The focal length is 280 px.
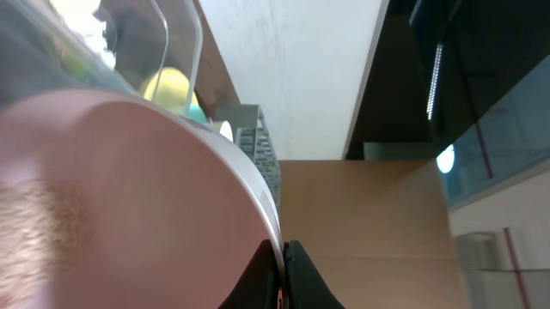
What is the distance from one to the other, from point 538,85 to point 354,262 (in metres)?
1.690

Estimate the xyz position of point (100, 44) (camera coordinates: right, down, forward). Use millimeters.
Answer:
(-169, -107, 265)

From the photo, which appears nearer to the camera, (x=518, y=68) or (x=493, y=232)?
(x=518, y=68)

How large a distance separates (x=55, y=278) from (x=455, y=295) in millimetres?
1245

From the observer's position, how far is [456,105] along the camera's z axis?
5.926 feet

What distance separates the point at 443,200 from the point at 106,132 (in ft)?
4.199

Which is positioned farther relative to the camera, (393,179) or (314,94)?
(393,179)

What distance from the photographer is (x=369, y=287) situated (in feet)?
3.436

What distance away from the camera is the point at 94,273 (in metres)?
0.132

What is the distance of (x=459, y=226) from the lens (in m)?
2.394

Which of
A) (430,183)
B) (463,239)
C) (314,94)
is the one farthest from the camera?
(463,239)

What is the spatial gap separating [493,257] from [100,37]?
2680mm

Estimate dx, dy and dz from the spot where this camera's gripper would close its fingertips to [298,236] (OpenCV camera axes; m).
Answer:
(0.089, 0.298, 1.048)

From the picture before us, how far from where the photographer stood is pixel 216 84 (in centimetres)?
63.7

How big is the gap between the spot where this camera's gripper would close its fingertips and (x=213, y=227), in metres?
0.046

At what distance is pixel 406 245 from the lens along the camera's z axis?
1085 mm

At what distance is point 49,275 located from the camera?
12.0 centimetres

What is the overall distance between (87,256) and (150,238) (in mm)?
29

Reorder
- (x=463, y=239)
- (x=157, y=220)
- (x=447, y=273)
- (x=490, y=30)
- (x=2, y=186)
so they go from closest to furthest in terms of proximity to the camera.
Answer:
(x=2, y=186)
(x=157, y=220)
(x=447, y=273)
(x=490, y=30)
(x=463, y=239)

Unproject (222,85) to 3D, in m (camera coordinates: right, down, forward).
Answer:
(-0.134, -0.171, 0.679)

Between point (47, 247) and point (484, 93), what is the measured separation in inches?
86.43

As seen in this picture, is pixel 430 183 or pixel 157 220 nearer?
pixel 157 220

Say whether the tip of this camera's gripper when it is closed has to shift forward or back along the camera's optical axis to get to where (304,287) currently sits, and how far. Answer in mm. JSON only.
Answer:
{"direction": "back", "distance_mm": 34}

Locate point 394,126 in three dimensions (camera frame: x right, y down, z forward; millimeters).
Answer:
(529, -130, 1253)

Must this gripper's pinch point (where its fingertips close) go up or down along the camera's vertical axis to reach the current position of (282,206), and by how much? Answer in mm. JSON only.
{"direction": "down", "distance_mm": 185}

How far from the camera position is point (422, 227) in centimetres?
110.4

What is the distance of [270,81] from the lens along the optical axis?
2.504 feet
